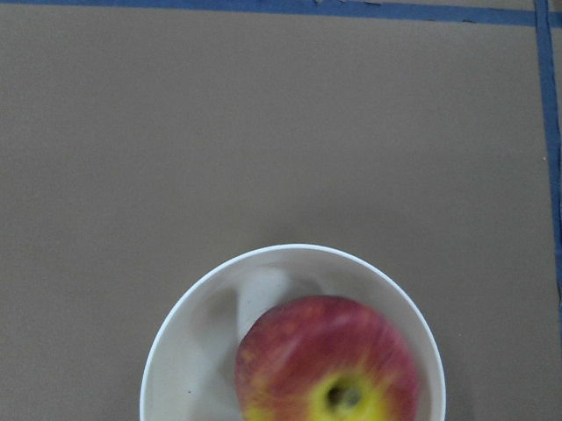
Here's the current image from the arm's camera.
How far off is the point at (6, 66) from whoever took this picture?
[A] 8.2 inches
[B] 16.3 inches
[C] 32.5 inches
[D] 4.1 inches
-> [A]
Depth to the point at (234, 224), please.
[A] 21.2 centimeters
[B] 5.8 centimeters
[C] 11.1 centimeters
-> [A]
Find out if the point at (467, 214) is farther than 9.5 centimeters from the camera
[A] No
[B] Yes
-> [B]
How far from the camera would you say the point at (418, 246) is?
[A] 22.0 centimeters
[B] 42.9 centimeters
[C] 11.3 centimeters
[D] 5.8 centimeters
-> [A]
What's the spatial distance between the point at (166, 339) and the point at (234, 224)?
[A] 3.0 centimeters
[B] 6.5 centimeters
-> [B]
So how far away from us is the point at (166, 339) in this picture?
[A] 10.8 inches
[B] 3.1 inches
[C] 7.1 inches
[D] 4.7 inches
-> [C]
